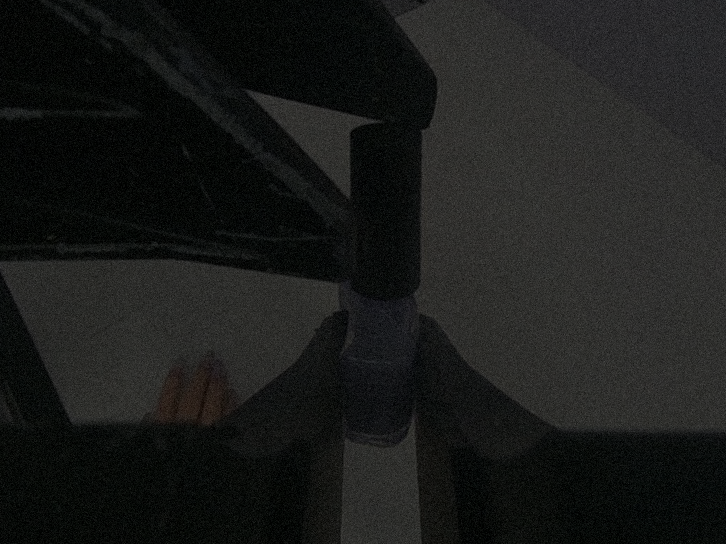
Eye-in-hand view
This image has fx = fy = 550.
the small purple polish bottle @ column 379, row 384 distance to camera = 12 cm
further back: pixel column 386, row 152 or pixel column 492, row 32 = pixel column 492, row 32
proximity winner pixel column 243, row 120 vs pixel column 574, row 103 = pixel column 243, row 120
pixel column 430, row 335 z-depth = 12 cm
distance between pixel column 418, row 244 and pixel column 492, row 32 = 72 cm
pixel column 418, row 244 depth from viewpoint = 12 cm
